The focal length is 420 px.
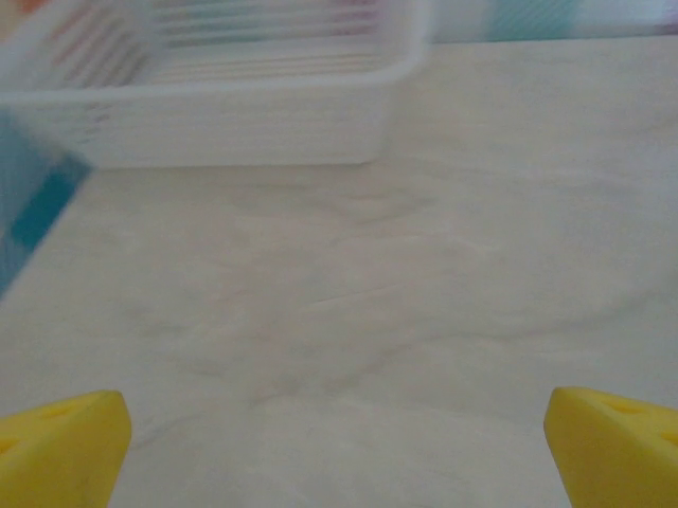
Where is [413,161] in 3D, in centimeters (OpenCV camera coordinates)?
(6.8, -8.0, 35.2)

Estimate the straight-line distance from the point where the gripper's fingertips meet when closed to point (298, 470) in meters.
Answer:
0.155

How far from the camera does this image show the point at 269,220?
0.333 meters

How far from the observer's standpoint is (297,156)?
34.5cm

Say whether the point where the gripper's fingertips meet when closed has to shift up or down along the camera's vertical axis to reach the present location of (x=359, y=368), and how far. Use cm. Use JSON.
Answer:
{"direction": "down", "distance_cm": 3.4}

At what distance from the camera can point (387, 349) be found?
258 mm

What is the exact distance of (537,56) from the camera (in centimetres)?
42.0

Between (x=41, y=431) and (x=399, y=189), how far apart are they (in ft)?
0.969

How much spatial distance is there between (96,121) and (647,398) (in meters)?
0.400

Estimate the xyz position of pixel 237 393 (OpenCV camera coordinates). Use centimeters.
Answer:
(-5.8, 8.4, 25.3)

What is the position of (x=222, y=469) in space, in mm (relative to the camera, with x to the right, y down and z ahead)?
(-61, 119, 229)

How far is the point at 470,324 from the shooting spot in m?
0.260

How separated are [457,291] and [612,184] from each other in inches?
6.09

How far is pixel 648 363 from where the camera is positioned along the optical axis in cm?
23.2

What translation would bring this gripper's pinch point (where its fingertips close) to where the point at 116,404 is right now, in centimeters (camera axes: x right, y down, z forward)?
(-4.8, -0.3, -0.3)

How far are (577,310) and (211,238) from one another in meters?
0.264

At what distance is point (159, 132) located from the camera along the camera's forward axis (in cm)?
32.1

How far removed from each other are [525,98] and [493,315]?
23.3cm

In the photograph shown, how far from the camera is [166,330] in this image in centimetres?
28.6

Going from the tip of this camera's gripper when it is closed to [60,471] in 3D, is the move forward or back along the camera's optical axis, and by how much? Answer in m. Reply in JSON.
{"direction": "back", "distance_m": 0.020}

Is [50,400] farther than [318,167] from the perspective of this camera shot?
No

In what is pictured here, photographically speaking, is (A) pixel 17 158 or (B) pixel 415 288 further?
(A) pixel 17 158

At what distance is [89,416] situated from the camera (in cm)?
8.0

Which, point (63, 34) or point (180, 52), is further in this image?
point (180, 52)

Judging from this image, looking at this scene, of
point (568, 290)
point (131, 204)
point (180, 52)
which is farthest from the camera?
point (180, 52)

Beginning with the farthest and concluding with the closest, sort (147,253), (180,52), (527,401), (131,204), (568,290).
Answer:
(180,52) > (131,204) > (147,253) > (568,290) > (527,401)

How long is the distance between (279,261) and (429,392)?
139mm
